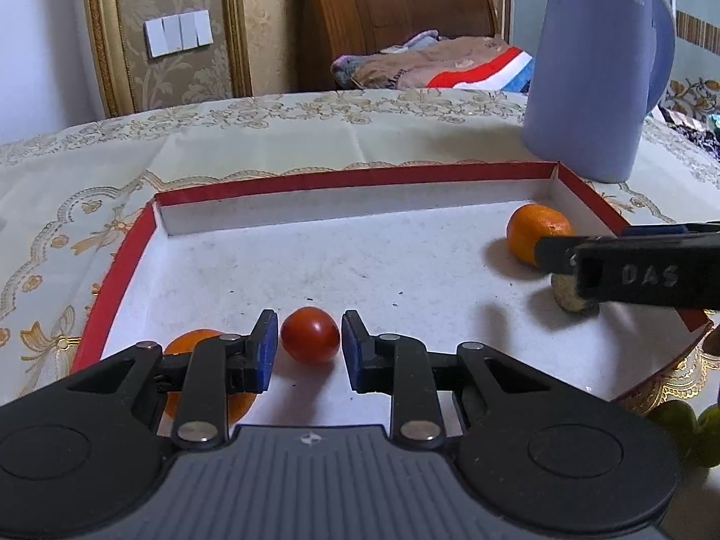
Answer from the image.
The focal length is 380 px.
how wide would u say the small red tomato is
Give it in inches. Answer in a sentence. The real-world width of the small red tomato is close to 1.0 in.
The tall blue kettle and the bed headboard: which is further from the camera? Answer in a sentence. In terms of distance to the camera, between the tall blue kettle and the bed headboard the larger belongs to the bed headboard.
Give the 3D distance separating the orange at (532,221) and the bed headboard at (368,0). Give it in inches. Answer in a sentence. The straight-line distance between the orange at (532,221) and the bed headboard at (368,0) is 48.7 in.
